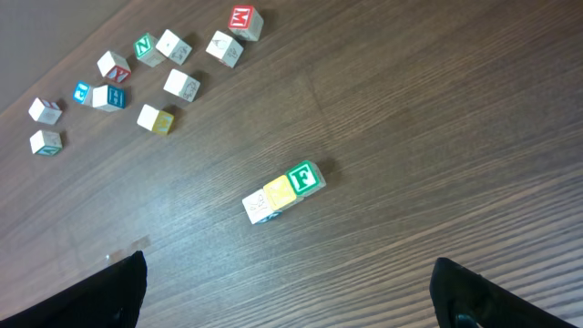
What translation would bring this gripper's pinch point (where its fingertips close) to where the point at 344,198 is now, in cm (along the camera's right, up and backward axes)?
(6.1, -0.3, -22.8)

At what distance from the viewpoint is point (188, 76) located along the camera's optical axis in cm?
38.8

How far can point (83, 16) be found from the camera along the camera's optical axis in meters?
0.484

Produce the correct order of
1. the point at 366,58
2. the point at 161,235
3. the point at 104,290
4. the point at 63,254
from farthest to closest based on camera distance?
1. the point at 63,254
2. the point at 161,235
3. the point at 366,58
4. the point at 104,290

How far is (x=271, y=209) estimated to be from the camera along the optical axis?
0.319 m

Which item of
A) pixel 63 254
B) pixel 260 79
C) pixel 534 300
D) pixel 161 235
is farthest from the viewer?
pixel 63 254

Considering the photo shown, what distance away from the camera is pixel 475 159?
283 millimetres

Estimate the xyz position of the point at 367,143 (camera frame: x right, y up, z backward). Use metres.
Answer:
(0.086, 0.022, -0.321)

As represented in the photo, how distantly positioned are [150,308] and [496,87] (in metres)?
0.485

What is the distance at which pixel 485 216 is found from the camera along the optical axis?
0.275m

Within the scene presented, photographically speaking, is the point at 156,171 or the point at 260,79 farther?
the point at 156,171

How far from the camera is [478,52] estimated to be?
0.965 feet

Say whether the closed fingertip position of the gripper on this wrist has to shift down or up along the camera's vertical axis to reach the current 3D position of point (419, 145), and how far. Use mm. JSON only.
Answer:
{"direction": "up", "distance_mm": 53}

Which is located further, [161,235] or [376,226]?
[161,235]

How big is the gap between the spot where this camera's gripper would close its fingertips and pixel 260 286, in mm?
274

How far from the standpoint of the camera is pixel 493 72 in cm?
28.7

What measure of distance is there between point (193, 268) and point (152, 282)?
0.071 m

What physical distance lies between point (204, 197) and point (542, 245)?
0.359m

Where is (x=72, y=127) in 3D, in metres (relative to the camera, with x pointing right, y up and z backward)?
(-0.369, 0.062, -0.499)

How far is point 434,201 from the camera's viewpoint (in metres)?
0.291

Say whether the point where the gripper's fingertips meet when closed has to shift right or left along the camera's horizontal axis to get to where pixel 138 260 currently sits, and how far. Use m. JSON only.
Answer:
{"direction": "left", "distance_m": 0.046}

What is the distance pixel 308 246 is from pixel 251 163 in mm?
121

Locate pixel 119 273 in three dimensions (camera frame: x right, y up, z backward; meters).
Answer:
(-0.046, -0.030, -0.081)

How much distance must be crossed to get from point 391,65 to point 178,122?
0.950ft

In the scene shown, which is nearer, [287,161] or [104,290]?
[104,290]

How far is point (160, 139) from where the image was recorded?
1.396 feet

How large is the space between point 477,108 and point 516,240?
0.416ft
